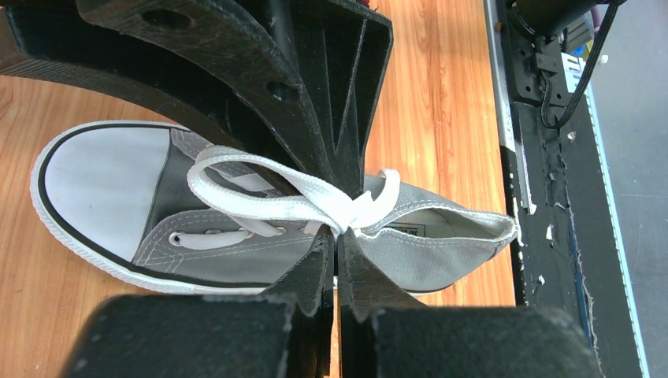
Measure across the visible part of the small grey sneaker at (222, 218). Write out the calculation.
True size ≈ 23.5 cm
Endpoints: (32, 179), (470, 271)
Size in pixels = √((470 - 32)² + (271 - 179)²) = 448 px
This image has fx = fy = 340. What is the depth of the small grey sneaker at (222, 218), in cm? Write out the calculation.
Depth = focal length × true size / size in pixels = 340 × 23.5 / 448 = 17.8 cm
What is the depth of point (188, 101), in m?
0.097
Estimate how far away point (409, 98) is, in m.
0.287
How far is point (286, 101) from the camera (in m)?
0.090
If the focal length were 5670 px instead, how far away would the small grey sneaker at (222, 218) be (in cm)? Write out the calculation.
Depth = focal length × true size / size in pixels = 5670 × 23.5 / 448 = 297.4 cm
